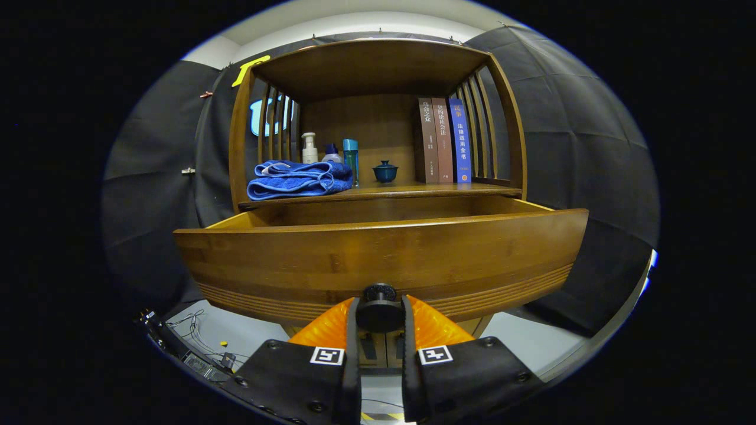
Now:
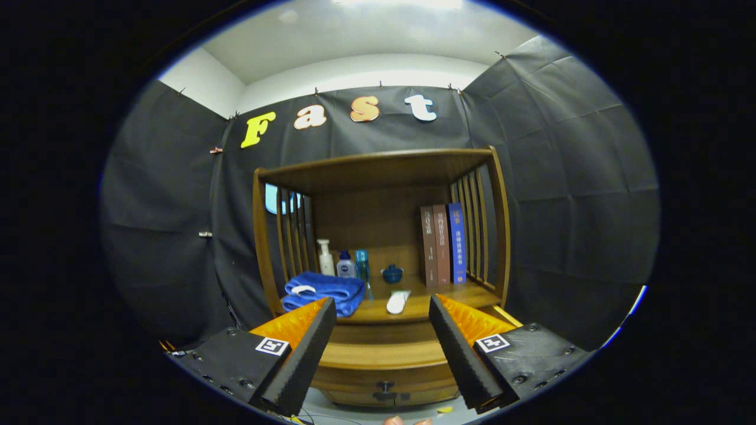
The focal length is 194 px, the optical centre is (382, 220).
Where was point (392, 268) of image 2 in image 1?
[385, 164]
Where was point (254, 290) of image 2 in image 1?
hidden
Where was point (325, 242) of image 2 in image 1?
[310, 134]
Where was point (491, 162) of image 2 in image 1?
[491, 63]
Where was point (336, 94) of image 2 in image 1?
[334, 37]
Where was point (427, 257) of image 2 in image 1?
[426, 147]
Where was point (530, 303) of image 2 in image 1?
hidden
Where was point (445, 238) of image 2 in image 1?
[446, 128]
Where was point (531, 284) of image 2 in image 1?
hidden
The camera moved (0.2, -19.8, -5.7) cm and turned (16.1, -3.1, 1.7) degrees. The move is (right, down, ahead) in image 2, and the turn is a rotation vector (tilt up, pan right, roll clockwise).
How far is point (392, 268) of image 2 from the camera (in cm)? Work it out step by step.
Match in image 1: (385, 164)
Lens distortion: too large to triangulate
Estimated depth ~ 59.2 cm
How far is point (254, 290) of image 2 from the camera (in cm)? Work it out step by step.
Match in image 1: hidden, so can't triangulate
Estimated depth ~ 98.2 cm
